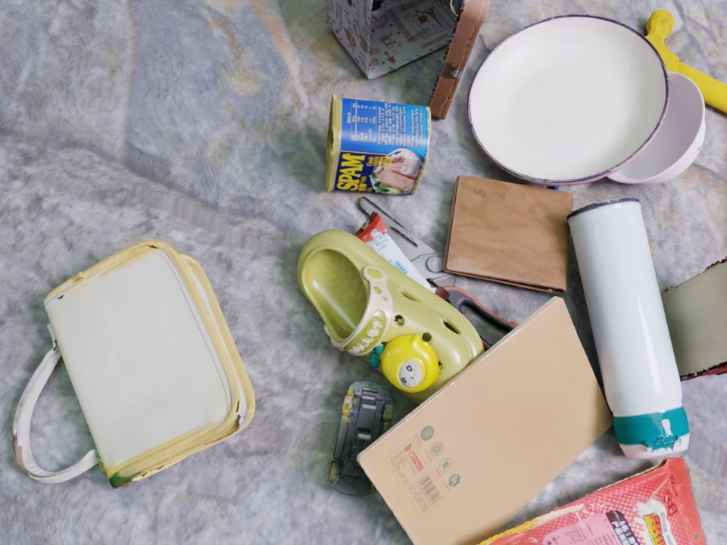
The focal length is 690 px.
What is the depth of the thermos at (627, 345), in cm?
61.4
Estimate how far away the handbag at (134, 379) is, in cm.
54.3
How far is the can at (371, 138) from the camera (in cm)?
61.6
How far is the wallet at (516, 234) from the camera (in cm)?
64.5
